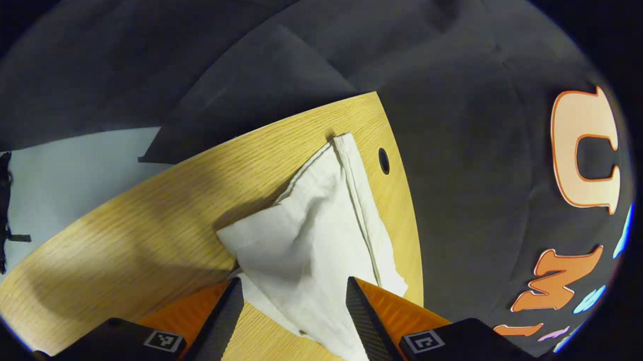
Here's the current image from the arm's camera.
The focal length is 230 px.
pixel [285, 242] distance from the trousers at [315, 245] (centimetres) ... 4
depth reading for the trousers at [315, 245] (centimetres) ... 21
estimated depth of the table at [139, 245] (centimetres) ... 9
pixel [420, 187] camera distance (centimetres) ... 56
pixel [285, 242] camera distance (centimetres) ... 19
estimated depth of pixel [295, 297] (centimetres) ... 17
